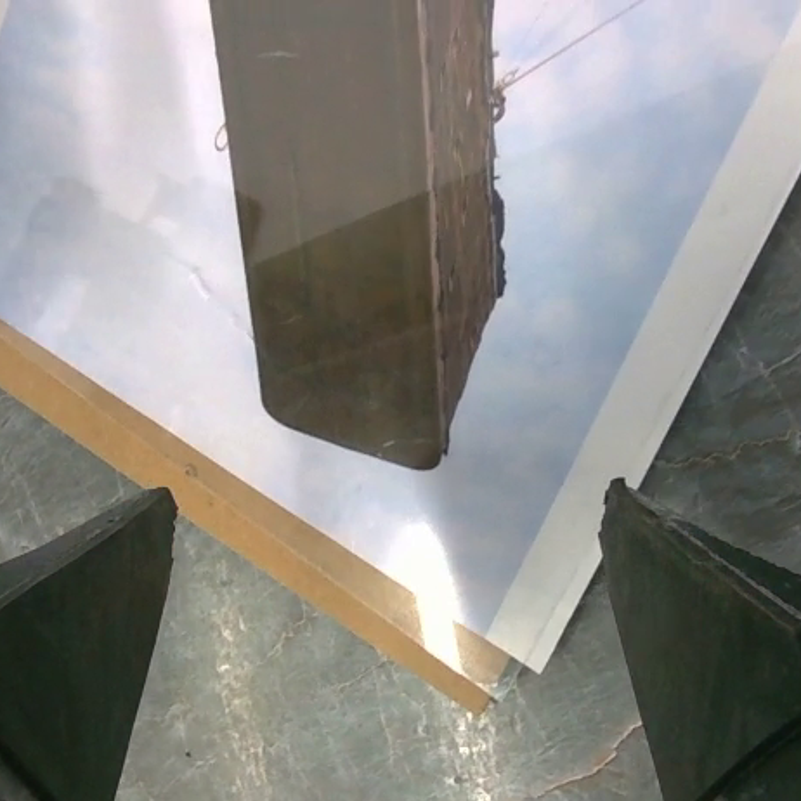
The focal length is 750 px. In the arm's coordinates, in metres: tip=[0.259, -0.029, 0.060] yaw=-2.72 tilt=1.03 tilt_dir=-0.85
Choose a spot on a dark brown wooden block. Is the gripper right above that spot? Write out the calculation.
Dark brown wooden block: at (358, 78)
Going straight down, the gripper lands at: (469, 495)
Offset right in the image: about -0.032 m
Offset up in the image: about 0.116 m
Image right, in the arm's axes = (cos(yaw), sin(yaw)) = (cos(-2.72), sin(-2.72)) = (-0.912, -0.409)
Image up, in the arm's axes = (-sin(yaw), cos(yaw)) = (0.409, -0.912)
Move = offset right * image right + offset up * image up = -0.032 * (-0.912, -0.409) + 0.116 * (0.409, -0.912) = (0.077, -0.093) m
Target = tip + move = (0.259, -0.029) + (0.077, -0.093) = (0.336, -0.122) m
Length of the move = sqrt(0.077^2 + (-0.093)^2) = 0.121 m
Lined up (within 0.02 m)? 0.121 >= 0.02, so no
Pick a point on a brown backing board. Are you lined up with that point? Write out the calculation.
Brown backing board: at (307, 562)
Going straight down, the gripper lands at: (469, 495)
Offset right in the image: about -0.051 m
Offset up in the image: about -0.020 m
Image right, in the arm's axes = (cos(yaw), sin(yaw)) = (cos(-2.72), sin(-2.72)) = (-0.912, -0.409)
Image up, in the arm's axes = (-sin(yaw), cos(yaw)) = (0.409, -0.912)
Move = offset right * image right + offset up * image up = -0.051 * (-0.912, -0.409) + (-0.020) * (0.409, -0.912) = (0.038, 0.039) m
Target = tip + move = (0.259, -0.029) + (0.038, 0.039) = (0.297, 0.010) m
Length of the move = sqrt(0.038^2 + 0.039^2) = 0.054 m
Lined up (within 0.02 m)? 0.054 >= 0.02, so no
